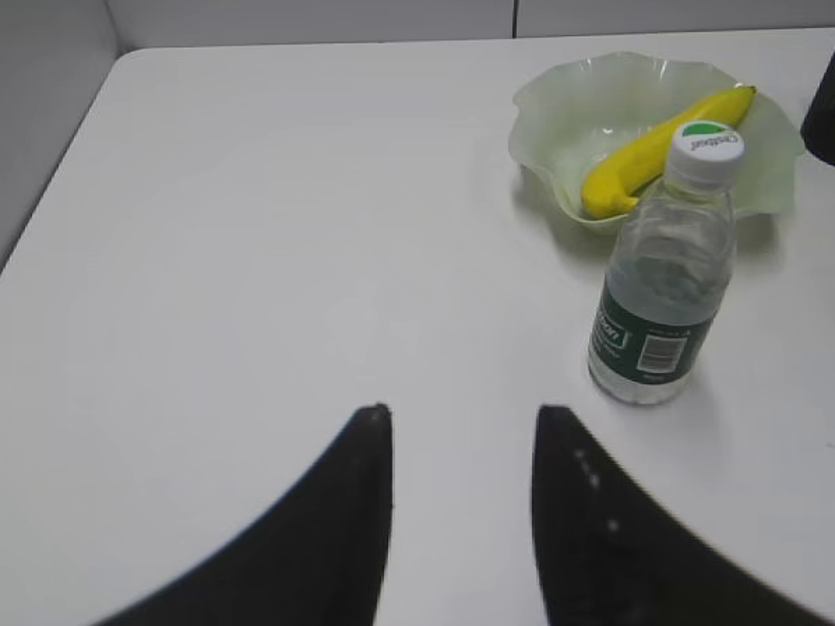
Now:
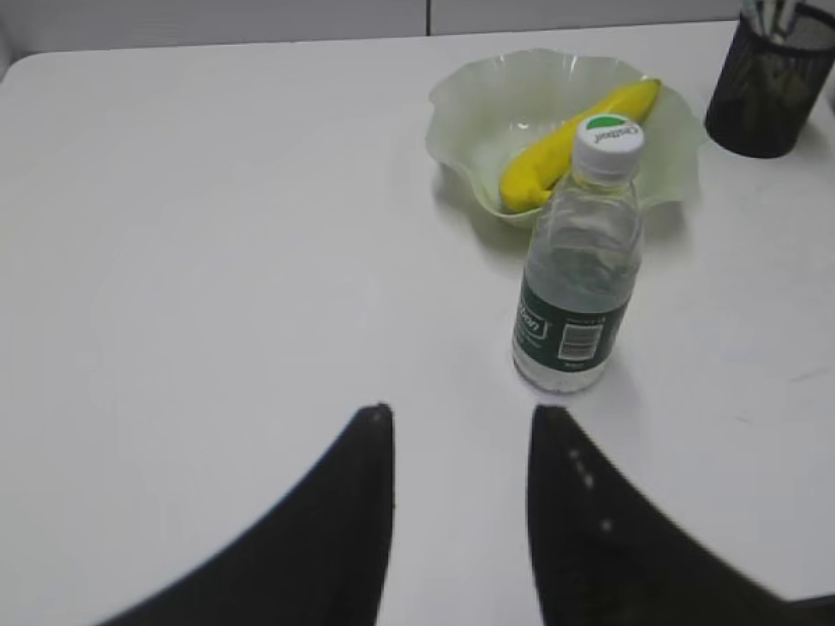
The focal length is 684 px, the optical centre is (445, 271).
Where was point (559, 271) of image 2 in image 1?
[643, 280]
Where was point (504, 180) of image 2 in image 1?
[586, 185]
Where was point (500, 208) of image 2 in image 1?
[581, 214]
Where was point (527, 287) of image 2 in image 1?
[608, 294]
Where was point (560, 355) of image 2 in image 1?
[639, 366]
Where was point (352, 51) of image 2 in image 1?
[438, 52]
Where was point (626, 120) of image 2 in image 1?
[725, 128]
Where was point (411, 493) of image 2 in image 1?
[480, 495]
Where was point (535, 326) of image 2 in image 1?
[614, 335]
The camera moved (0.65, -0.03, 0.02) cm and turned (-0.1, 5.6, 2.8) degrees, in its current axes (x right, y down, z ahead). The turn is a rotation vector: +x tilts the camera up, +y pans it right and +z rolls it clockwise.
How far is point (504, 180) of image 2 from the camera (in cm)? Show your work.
Match in image 1: (586, 185)
Lens distortion: small
Corrected for the turn = (586, 185) rotated by (0.1, -5.6, -2.8) degrees = (513, 180)
Disparity in x = 513 - 504 = 9 px, too small to triangulate
Depth by eye ≈ 48.6 cm
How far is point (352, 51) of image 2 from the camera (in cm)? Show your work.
Match in image 1: (438, 52)
Lens distortion: small
Corrected for the turn = (438, 52) rotated by (0.1, -5.6, -2.8) degrees = (360, 51)
Disparity in x = 360 - 352 = 8 px, too small to triangulate
Depth by eye ≈ 67.0 cm
